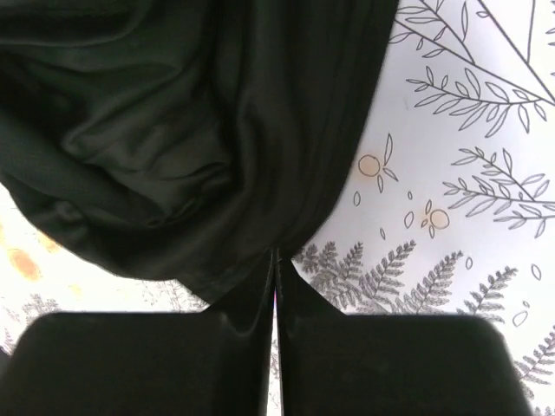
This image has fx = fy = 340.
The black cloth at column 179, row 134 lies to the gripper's left.
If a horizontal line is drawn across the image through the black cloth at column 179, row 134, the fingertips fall below it.
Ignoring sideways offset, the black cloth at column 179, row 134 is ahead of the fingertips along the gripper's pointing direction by 18 millimetres.
